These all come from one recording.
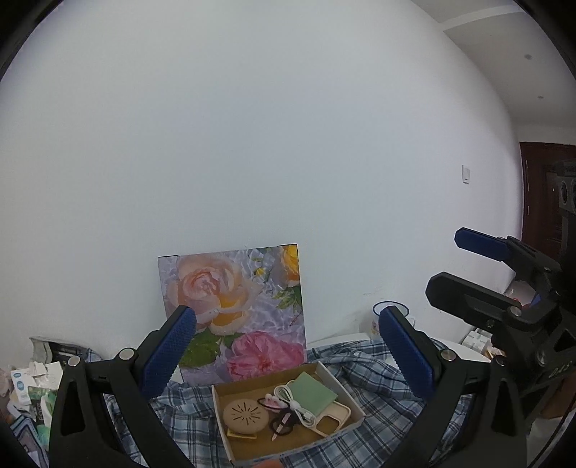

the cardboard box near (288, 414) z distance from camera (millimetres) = 307
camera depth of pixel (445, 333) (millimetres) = 952
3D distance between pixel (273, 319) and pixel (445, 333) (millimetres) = 1111
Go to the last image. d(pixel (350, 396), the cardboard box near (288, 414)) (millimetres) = 119
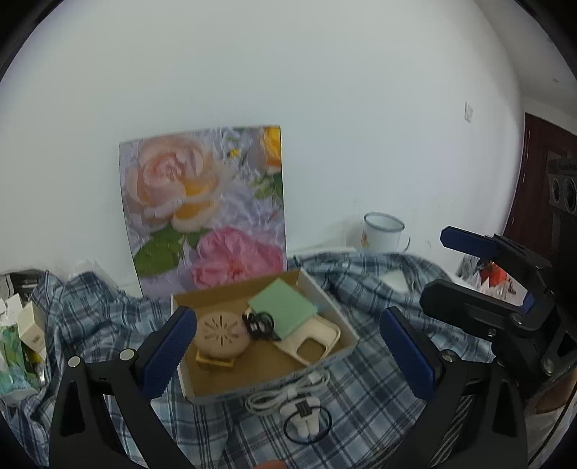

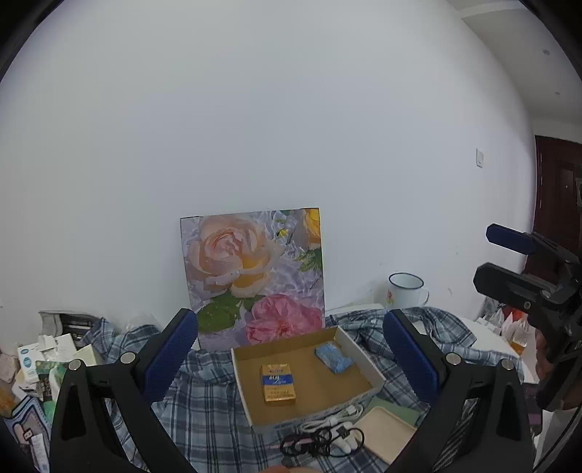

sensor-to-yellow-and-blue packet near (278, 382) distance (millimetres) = 342
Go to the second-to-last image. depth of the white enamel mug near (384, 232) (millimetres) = 474
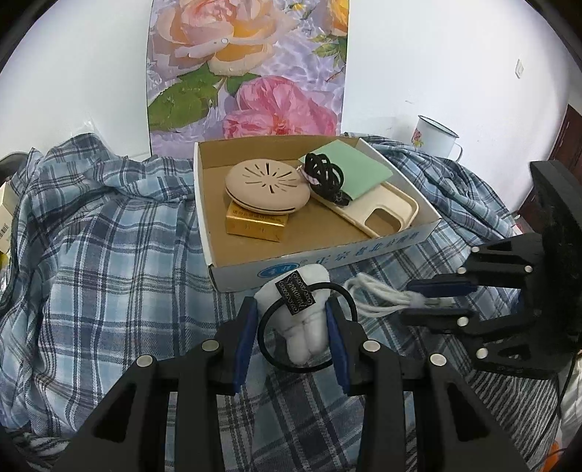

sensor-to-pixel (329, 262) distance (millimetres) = 178
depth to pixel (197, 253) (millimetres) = 184
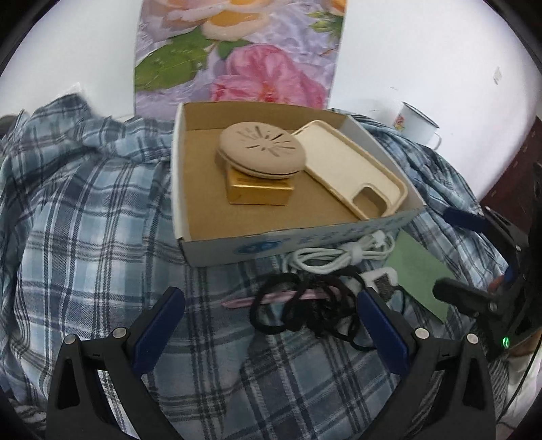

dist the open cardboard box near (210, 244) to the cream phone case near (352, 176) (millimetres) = 173
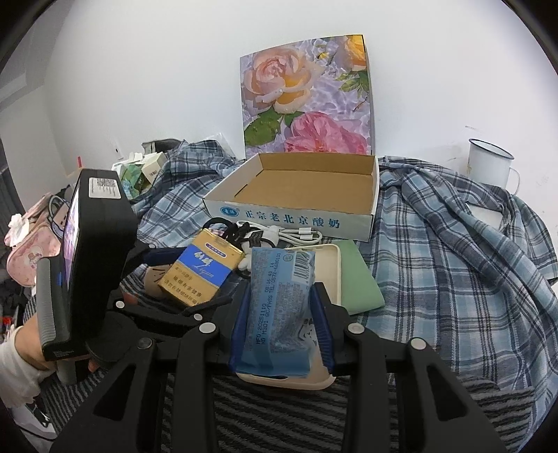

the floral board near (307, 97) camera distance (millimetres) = 376
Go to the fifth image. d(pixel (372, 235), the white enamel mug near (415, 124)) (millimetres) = 353
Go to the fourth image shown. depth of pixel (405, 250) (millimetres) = 225
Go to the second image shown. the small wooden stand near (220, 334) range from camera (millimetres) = 276
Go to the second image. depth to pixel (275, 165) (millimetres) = 388
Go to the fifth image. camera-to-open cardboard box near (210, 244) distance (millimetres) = 111
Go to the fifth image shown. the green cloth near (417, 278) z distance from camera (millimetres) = 165
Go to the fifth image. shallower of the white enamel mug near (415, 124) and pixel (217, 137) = pixel (217, 137)
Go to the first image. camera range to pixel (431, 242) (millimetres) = 726
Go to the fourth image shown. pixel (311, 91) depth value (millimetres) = 290
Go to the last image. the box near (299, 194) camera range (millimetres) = 341
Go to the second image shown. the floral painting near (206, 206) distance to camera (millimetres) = 359
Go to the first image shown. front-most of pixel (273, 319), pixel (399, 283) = pixel (273, 319)
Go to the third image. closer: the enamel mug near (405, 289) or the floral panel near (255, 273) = floral panel
